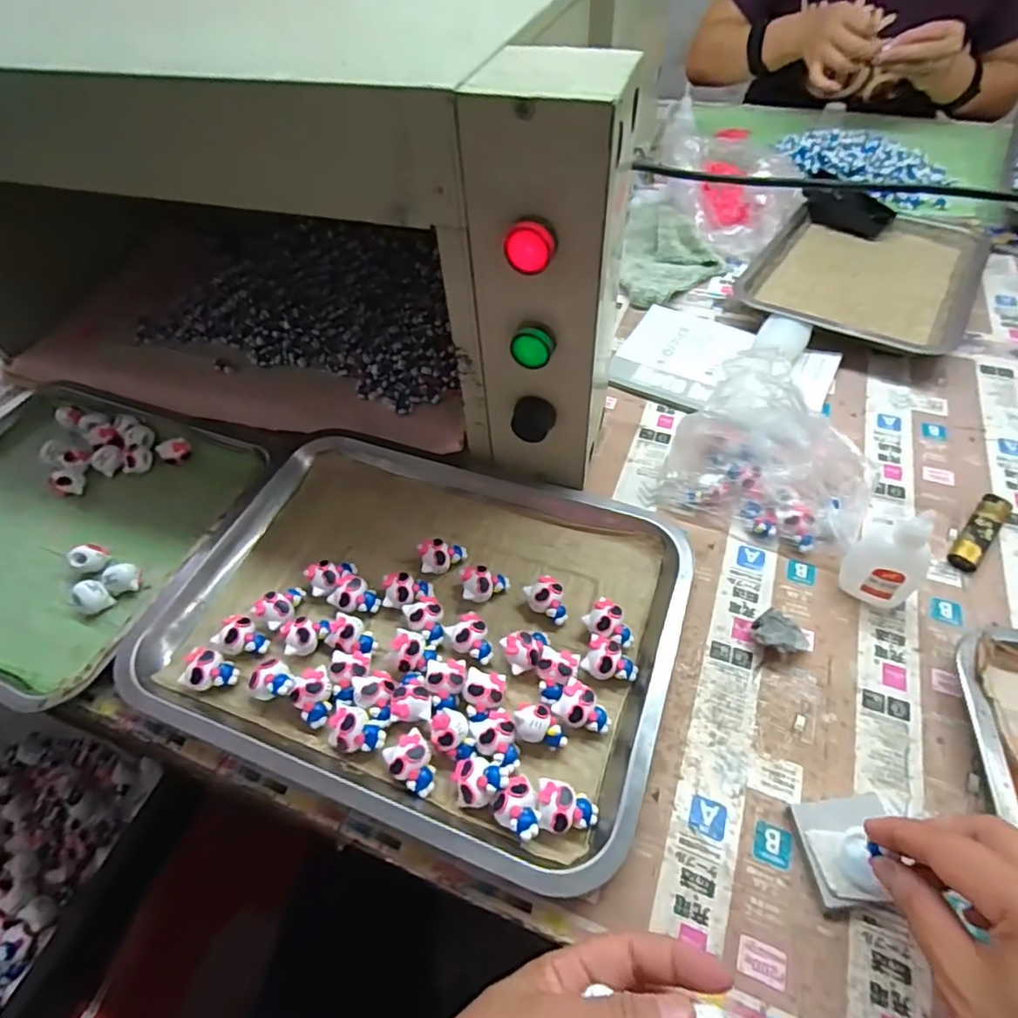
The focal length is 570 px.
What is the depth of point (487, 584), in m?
0.408
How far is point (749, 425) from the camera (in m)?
0.369
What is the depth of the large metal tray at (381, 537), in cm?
41.3
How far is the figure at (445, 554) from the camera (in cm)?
43.6
